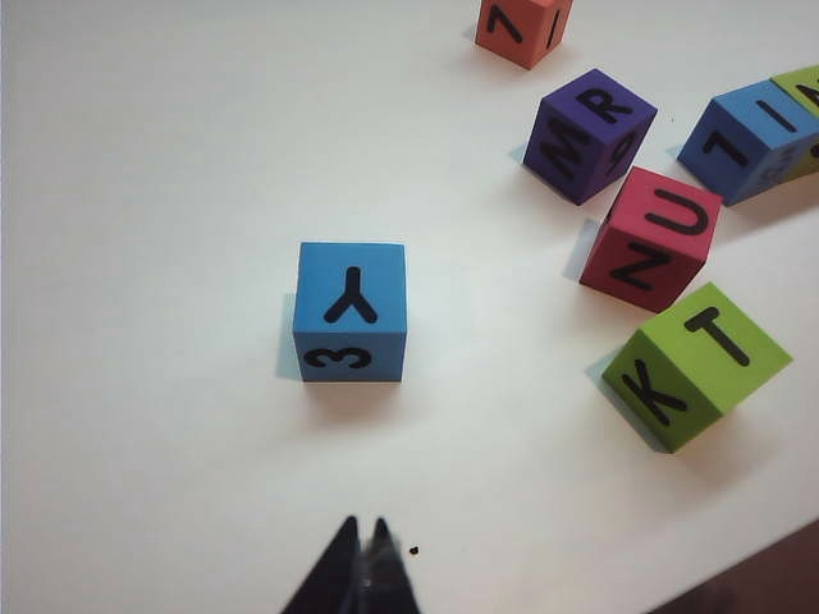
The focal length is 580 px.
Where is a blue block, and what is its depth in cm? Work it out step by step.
Pixel: (351, 294)
Opposite edges: (349, 243), (349, 380)
Size in the image = 380 − 243 = 137 px
True size ≈ 6.8 cm
Distance from the camera = focal length × true size ÷ size in the image = 580 × 6.8 ÷ 137 = 28.8 cm
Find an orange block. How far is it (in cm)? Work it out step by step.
Pixel: (521, 31)
Opposite edges: (476, 34), (562, 34)
Size in the image = 562 − 476 = 86 px
True size ≈ 6.7 cm
Distance from the camera = focal length × true size ÷ size in the image = 580 × 6.7 ÷ 86 = 45.2 cm
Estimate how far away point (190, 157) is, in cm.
37.0
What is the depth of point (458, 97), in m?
0.423
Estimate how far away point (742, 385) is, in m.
0.254
